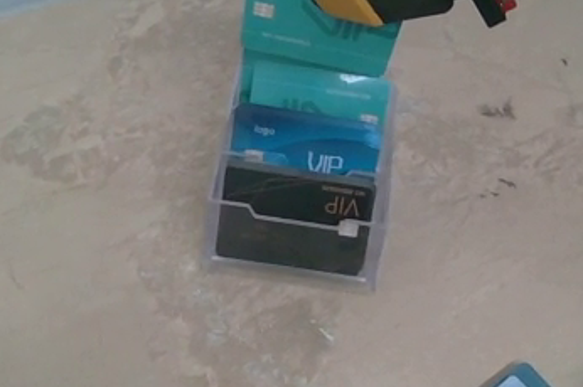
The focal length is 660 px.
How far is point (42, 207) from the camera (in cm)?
41.2
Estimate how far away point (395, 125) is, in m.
0.491
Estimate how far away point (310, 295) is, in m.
0.395
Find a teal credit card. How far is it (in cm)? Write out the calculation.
Pixel: (285, 26)
Opposite edges: (247, 6), (397, 39)
Size in the image = √((397 − 247)² + (39 − 6)²) = 154 px
Physical size ≈ 8.6 cm
Distance = focal length × physical size / size in the image = 660 × 8.6 / 154 = 36.9 cm
